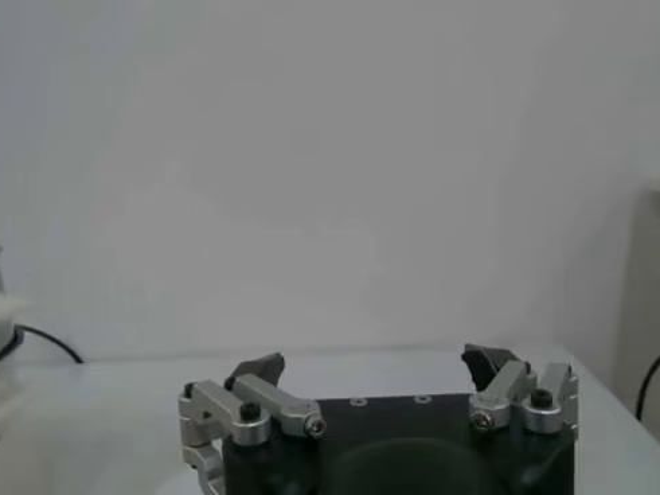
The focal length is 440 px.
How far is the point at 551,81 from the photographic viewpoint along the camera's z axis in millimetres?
525

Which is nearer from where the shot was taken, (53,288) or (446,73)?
(446,73)

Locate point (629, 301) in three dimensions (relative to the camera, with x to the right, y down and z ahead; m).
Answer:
(0.404, 0.073, 0.571)

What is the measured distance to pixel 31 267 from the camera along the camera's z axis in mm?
681

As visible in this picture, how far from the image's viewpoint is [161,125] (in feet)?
1.99

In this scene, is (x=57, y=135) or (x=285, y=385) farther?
(x=57, y=135)

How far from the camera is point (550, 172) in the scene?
549mm

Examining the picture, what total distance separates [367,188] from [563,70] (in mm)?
276

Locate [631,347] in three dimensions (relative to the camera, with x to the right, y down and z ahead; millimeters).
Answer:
(416, 138, 584)

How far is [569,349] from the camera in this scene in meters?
0.60

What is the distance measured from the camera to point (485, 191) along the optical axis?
0.56m

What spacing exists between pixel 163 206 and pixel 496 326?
49.4 cm

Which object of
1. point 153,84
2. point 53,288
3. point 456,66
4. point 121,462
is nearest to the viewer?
point 121,462

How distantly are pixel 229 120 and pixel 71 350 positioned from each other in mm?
436

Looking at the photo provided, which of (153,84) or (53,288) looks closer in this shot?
(153,84)

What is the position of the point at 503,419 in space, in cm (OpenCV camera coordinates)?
(5.7, 5.7, 14.2)

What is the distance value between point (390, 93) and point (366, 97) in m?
0.03

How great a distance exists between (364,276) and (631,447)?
0.35 metres

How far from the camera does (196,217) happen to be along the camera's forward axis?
0.63 metres

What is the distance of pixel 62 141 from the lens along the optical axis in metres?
0.63

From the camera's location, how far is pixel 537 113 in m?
0.54

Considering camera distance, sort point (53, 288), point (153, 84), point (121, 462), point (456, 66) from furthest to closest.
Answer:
point (53, 288), point (153, 84), point (456, 66), point (121, 462)

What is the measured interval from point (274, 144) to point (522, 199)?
330mm
